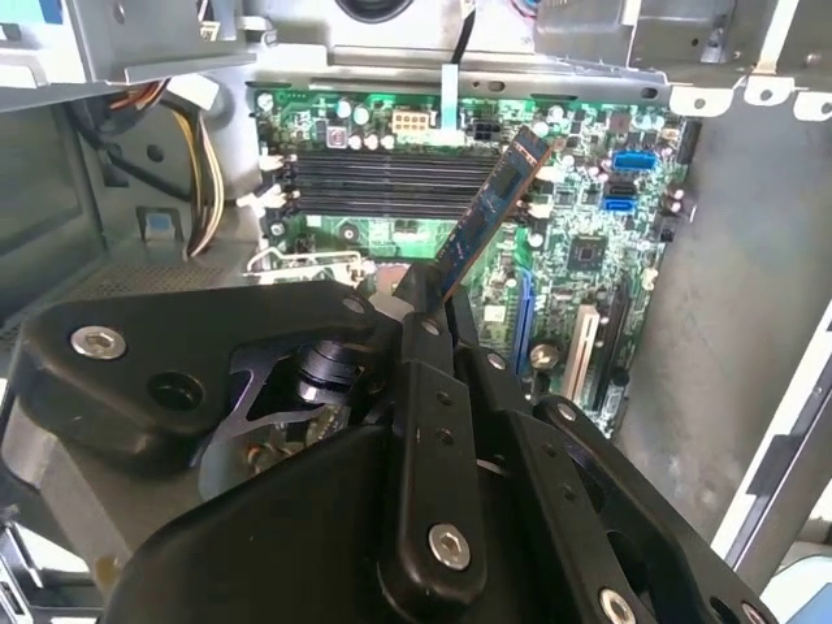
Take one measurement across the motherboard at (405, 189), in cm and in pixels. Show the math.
Actual size ≈ 25.0 cm
Edge pixels: (259, 138), (655, 277)
Size in pixels = sqrt((655 - 259)^2 + (277 - 138)^2) = 420 px
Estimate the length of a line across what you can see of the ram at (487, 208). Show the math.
Actual size ≈ 4.9 cm
Edge pixels: (440, 279), (537, 136)
Size in pixels = sqrt((537 - 440)^2 + (279 - 136)^2) = 173 px
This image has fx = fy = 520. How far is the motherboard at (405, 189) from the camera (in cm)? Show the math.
Distance from the camera = focal length * actual size / size in pixels = 520 * 25.0 / 420 = 31.0 cm
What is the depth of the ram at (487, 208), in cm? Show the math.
Distance from the camera = focal length * actual size / size in pixels = 520 * 4.9 / 173 = 14.7 cm
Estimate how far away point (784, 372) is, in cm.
21.8
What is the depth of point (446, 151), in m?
0.287
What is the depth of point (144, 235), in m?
0.324
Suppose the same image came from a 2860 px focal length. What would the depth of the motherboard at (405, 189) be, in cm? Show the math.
Distance from the camera = focal length * actual size / size in pixels = 2860 * 25.0 / 420 = 170.2 cm
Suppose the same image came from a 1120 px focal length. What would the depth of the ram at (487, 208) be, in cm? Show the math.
Distance from the camera = focal length * actual size / size in pixels = 1120 * 4.9 / 173 = 31.7 cm
